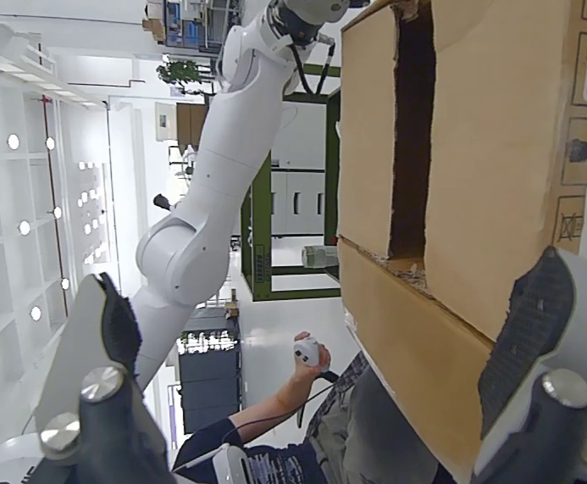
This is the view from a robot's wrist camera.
deeper object, the spot at pixel (101, 142) vs the spot at pixel (460, 344): The spot at pixel (101, 142).
the spot at pixel (274, 286) to the spot at pixel (251, 49) dist: 0.95 m.
estimated depth of the spot at pixel (251, 49): 0.51 m.
estimated depth of the spot at pixel (44, 115): 7.23 m.
direct distance the spot at pixel (101, 142)–the spot at pixel (460, 344): 7.98 m.
sensor-to-spot at pixel (274, 286) distance: 1.38 m.
the spot at pixel (37, 189) depth estimate: 6.98 m.
distance from camera to the spot at pixel (570, 14): 0.17 m.
